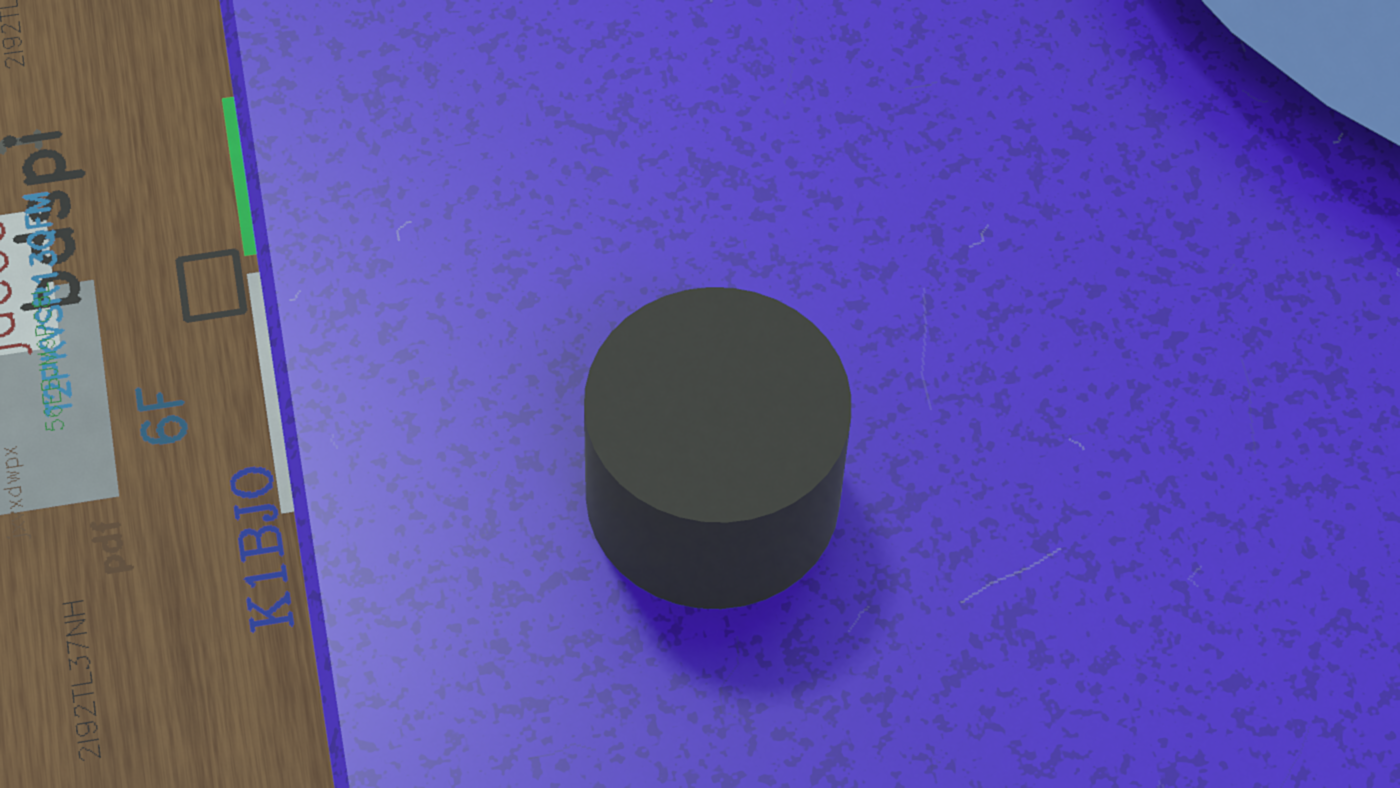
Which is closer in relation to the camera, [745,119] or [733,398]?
[733,398]

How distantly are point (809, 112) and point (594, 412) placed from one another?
77 millimetres

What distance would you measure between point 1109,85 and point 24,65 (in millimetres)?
1204

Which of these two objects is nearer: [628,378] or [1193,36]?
[628,378]

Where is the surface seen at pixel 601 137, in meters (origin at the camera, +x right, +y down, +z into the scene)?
(-0.014, -0.038, 0.481)

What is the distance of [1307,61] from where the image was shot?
473 millimetres

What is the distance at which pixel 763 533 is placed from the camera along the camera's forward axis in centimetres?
42.7

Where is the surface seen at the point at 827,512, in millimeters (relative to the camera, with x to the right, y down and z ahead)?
(17, 16, 438)

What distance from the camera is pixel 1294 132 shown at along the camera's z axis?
48.4 centimetres

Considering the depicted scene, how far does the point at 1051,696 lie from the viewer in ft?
1.442

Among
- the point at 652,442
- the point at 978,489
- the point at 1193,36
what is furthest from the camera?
the point at 1193,36

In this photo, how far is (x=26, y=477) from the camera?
1.510 m

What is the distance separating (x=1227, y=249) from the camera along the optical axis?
47.4cm

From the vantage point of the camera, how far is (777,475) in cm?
42.5

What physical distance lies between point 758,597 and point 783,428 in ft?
0.092

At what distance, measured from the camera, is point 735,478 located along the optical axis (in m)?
0.425

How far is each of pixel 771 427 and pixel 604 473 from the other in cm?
2.3
